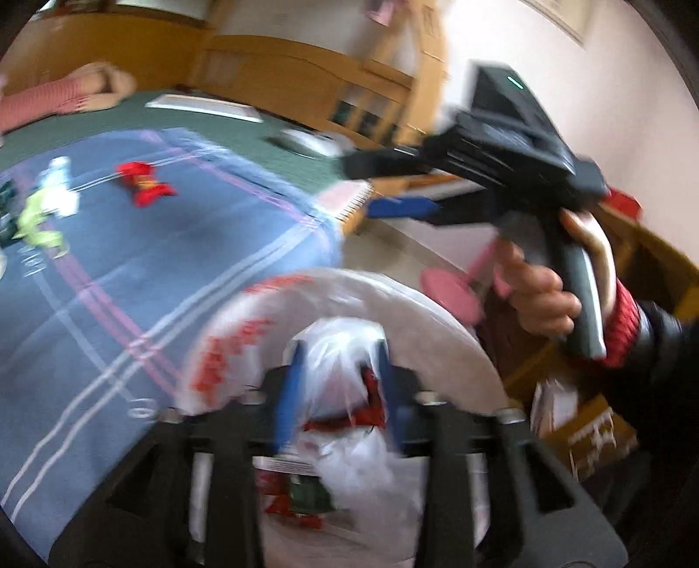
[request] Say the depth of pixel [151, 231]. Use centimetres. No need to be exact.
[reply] 26cm.
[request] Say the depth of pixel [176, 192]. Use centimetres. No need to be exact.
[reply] 35cm.
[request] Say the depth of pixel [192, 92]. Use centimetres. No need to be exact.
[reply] 115cm.
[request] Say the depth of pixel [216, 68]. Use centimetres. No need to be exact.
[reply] 114cm.
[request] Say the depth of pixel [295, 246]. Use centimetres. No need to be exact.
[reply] 38cm.
